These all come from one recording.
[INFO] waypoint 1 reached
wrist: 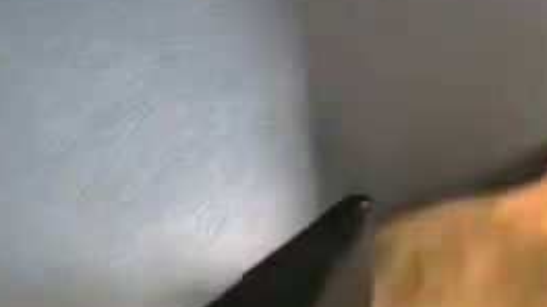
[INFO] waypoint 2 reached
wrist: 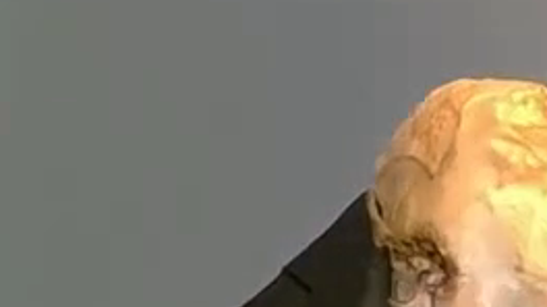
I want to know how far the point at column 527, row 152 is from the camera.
73 mm
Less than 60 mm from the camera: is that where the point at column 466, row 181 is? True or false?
False
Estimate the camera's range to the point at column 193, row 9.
312 mm
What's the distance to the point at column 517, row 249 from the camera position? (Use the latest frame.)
68 mm
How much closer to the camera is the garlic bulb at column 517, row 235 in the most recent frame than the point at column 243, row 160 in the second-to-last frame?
36 mm
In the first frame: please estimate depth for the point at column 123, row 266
116 mm
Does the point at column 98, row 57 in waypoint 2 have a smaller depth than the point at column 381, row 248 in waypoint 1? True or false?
False
